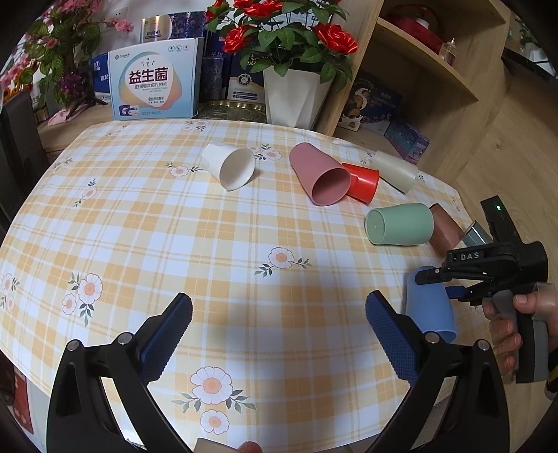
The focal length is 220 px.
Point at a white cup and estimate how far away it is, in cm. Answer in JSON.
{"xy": [230, 167], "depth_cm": 29.5}
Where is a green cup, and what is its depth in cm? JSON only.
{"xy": [399, 224], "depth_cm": 27.2}
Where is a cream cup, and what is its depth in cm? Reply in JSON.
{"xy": [396, 170], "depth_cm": 40.2}
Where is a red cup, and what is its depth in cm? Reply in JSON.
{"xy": [363, 181], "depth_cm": 32.7}
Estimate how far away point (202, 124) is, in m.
0.43
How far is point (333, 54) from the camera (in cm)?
29.1
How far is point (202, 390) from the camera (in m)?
0.15
